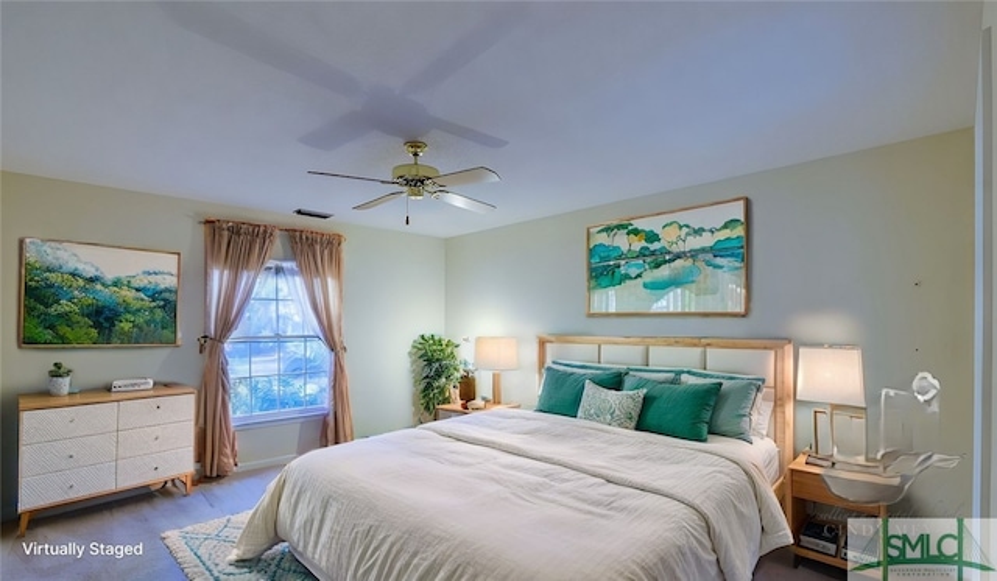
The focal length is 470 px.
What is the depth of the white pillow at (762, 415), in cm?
317.6
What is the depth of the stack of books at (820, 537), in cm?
271.9
